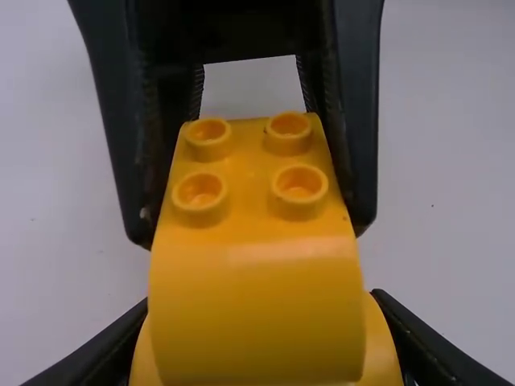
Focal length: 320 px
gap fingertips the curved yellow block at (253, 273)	1.9 inches
